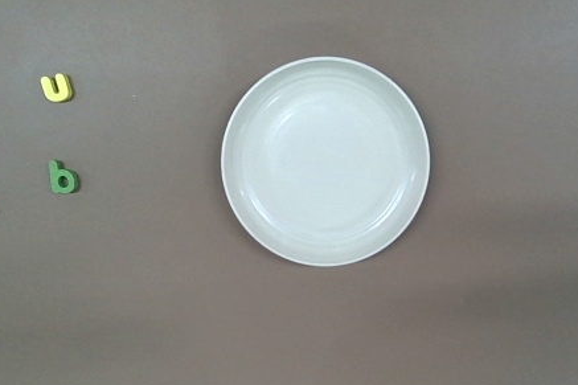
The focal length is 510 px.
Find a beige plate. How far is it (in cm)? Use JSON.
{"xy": [326, 162], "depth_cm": 50.7}
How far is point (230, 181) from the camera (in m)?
0.497
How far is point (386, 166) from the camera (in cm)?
50.6
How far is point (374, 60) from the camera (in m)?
0.487
